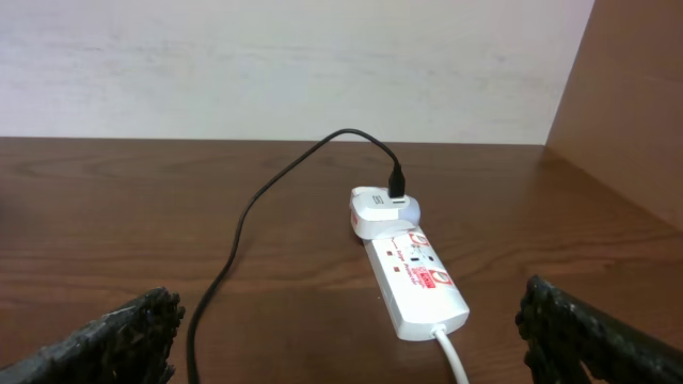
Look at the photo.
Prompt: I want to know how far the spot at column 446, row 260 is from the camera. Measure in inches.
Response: 14.8 inches

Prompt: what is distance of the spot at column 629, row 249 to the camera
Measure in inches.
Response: 16.6 inches

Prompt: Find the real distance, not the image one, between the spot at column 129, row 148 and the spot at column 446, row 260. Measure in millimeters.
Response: 500 millimeters

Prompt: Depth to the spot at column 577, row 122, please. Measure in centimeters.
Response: 61.7 centimeters

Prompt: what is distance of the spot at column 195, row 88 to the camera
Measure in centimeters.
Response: 54.3 centimeters

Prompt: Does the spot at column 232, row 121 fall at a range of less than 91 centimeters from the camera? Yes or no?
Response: yes

